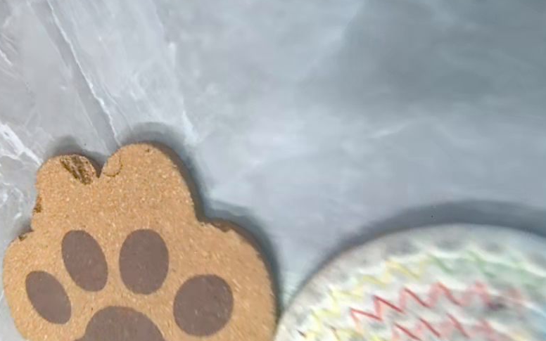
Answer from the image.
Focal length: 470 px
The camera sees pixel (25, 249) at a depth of 17.6cm.
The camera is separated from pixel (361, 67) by 14.7cm.
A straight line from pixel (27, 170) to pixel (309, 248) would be 11.6cm long.
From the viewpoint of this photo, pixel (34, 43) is 17.1cm away.
